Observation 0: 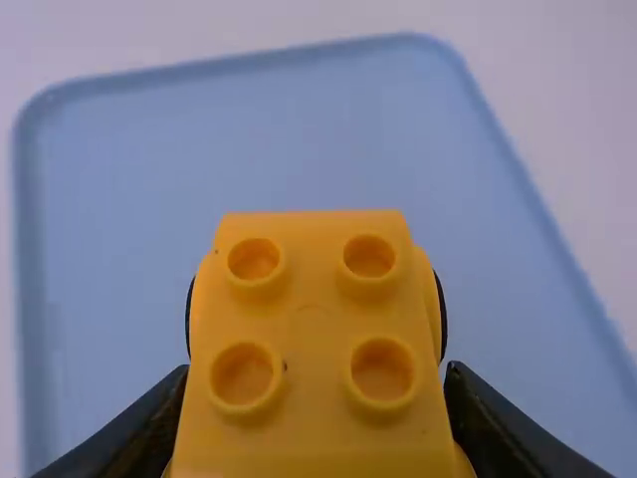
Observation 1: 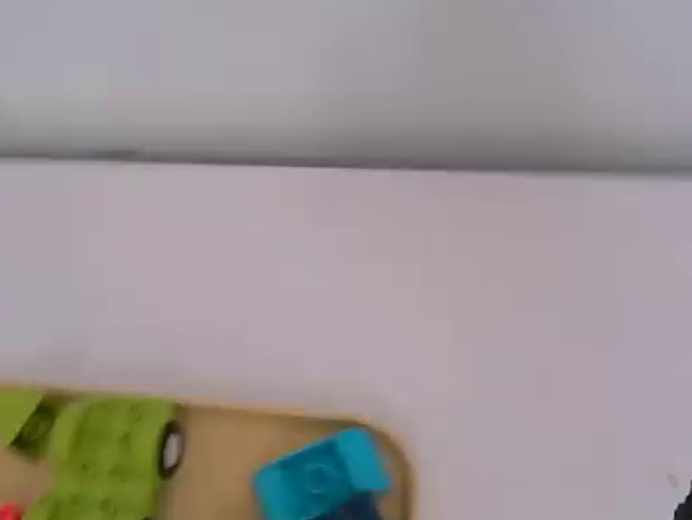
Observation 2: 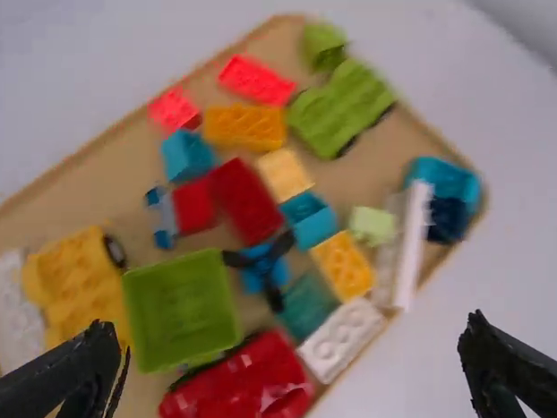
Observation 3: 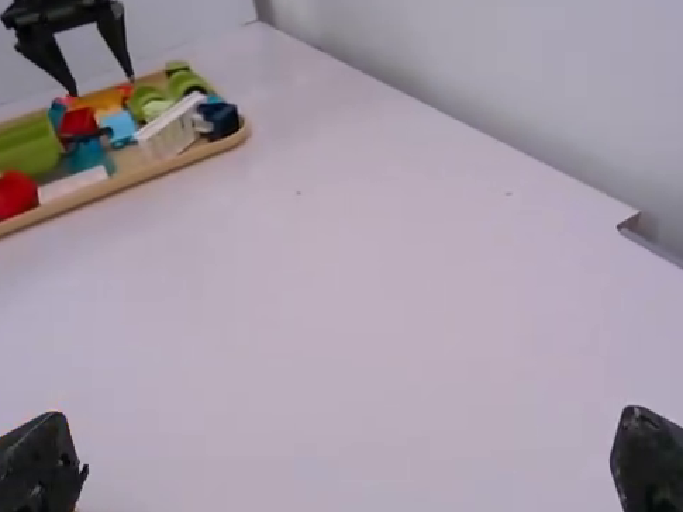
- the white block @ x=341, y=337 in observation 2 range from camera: 0.255 meters
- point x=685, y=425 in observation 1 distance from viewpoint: 0.333 meters
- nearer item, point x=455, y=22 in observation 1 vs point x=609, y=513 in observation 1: Point x=609, y=513 in observation 1
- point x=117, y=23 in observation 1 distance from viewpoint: 0.382 meters
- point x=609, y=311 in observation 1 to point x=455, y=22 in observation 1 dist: 0.173 meters
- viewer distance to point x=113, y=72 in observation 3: 0.808 meters
